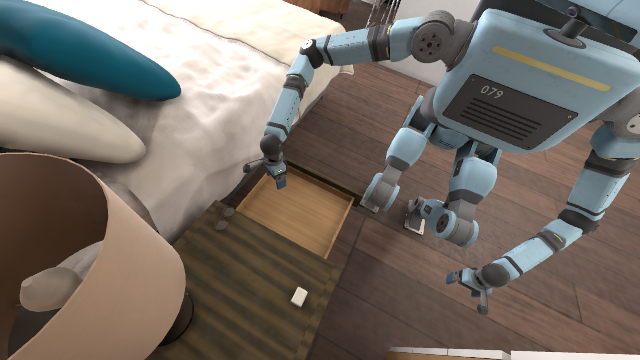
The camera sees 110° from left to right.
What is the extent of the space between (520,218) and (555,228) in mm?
1032

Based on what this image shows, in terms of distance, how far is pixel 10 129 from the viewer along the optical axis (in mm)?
457

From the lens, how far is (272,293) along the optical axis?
0.725 m

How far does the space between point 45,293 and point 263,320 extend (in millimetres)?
507

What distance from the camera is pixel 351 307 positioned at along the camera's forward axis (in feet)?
3.757

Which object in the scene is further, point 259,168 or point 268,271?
point 259,168

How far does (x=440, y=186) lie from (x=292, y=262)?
1378mm

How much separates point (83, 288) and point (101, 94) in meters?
0.972

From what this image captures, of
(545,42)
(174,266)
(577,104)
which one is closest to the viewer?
(174,266)

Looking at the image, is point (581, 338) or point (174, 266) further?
point (581, 338)

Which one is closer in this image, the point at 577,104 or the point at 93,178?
the point at 93,178

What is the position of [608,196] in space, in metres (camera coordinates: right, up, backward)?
(0.905, -0.052, -0.717)

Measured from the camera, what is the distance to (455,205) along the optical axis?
100.4 cm

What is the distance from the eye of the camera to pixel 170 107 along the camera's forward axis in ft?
2.836

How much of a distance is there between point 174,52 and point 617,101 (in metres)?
1.533

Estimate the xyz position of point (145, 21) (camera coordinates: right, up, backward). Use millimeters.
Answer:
(-891, 809, -1167)

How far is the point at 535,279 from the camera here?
139.2 centimetres

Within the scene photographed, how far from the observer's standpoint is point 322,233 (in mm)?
970

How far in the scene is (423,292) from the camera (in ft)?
4.077

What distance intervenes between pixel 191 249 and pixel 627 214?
10.238 feet

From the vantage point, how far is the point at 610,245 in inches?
64.49

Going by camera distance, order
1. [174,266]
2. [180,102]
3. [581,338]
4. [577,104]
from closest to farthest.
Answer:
[174,266] < [577,104] < [180,102] < [581,338]

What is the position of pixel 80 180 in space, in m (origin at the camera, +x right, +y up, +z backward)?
(-0.340, -0.001, -0.325)
